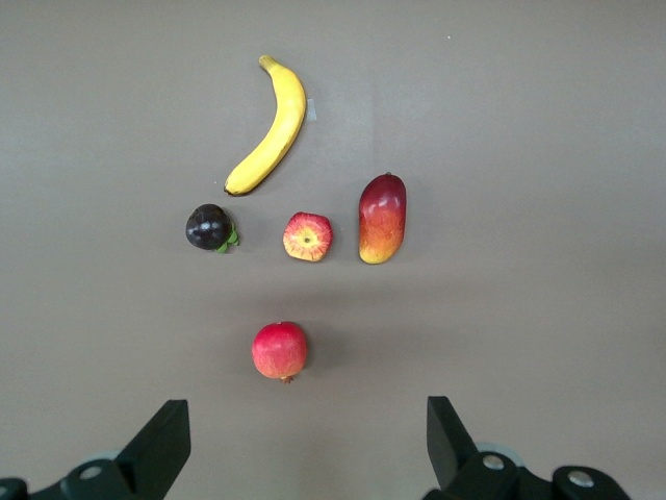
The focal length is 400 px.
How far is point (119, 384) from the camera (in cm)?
62.3
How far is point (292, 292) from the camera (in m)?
0.59
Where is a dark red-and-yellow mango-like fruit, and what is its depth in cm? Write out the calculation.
Location: (382, 205)
Opposite edges: (382, 174), (382, 261)
Size in pixels = 261 - 174 = 87 px
Actual size ≈ 11.6 cm
Distance from the camera = focal length * actual size / size in pixels = 400 * 11.6 / 87 = 53.3 cm
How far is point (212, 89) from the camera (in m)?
0.55
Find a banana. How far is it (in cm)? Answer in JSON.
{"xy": [272, 150], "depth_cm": 52.7}
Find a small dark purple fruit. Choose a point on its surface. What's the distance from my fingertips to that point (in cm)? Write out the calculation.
Where the fingertips would meet: at (310, 407), depth ≈ 16.4 cm
Small dark purple fruit: at (211, 228), depth ≈ 53.1 cm
Forward = object depth - fingertip depth = 53.1 - 16.4 = 36.7 cm
Right of the fingertips ≈ -15.4 cm
Down from the fingertips ≈ -9.6 cm
Total distance = sqrt(forward^2 + right^2 + down^2) = sqrt(36.7^2 + (-15.4)^2 + (-9.6)^2) = 40.9 cm
